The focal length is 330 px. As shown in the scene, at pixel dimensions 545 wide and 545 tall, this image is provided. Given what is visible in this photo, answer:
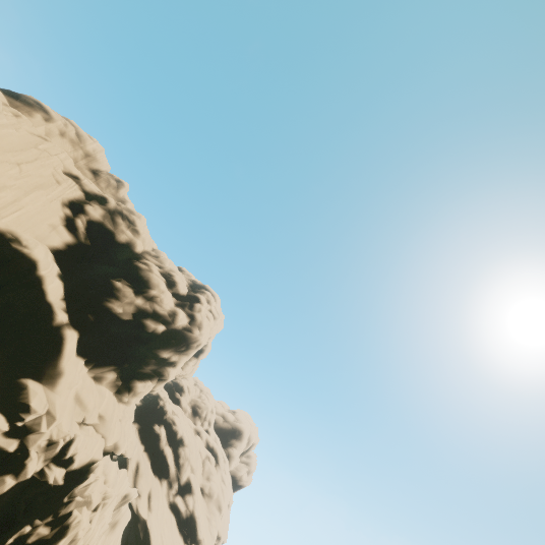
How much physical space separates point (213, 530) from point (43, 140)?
162 ft

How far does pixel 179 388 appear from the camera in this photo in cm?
5843

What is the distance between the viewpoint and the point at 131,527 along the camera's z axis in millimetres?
33754

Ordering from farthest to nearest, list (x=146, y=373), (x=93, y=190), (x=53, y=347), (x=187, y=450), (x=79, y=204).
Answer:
(x=187, y=450), (x=93, y=190), (x=79, y=204), (x=146, y=373), (x=53, y=347)

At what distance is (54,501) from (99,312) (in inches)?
488

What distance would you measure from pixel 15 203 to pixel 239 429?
6701cm

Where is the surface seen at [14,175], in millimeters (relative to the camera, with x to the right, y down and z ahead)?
(-20121, -7502, 23788)

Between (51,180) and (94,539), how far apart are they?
2785 centimetres

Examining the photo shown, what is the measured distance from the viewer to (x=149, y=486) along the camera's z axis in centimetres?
3747

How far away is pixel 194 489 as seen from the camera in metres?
43.0

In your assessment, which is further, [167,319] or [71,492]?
[167,319]

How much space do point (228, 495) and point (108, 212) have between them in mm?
45102

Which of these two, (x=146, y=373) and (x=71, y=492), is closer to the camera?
(x=71, y=492)

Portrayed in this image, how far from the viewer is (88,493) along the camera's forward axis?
18824mm

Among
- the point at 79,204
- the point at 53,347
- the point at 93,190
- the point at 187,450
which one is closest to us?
the point at 53,347

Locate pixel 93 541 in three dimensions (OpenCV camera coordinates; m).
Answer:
(-11.43, 16.92, 19.59)

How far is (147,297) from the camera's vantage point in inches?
1138

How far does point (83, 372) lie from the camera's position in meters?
23.2

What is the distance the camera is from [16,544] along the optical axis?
15578 millimetres

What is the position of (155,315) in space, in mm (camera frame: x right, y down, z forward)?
(-10964, 3968, 28985)

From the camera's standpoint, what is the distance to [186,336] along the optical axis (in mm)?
31156

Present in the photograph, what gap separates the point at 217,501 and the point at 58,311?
127 feet

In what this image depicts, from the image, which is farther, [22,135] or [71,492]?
[22,135]
